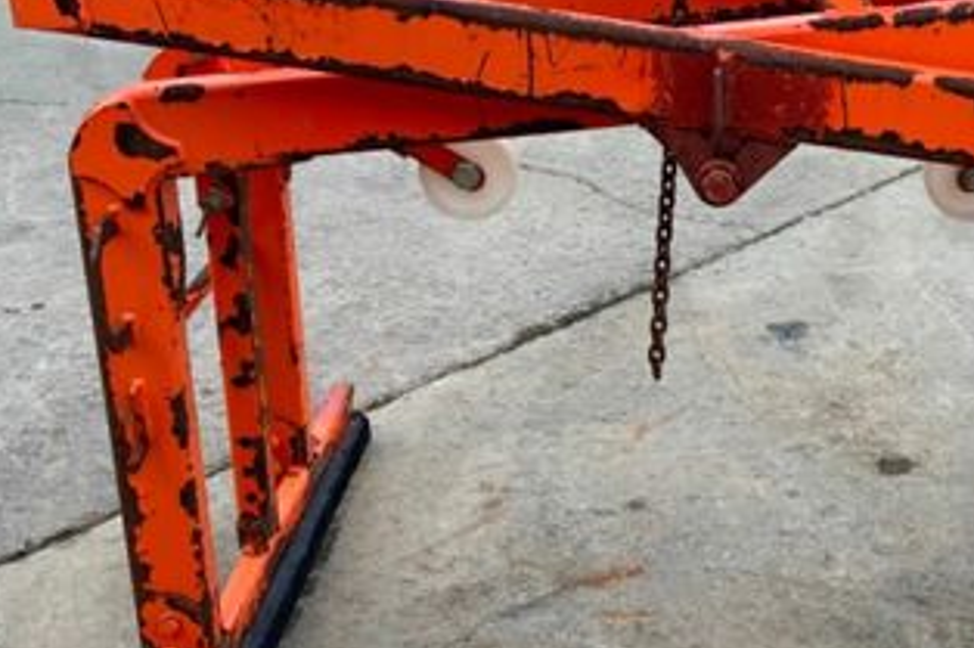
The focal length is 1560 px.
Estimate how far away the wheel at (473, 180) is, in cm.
240.0
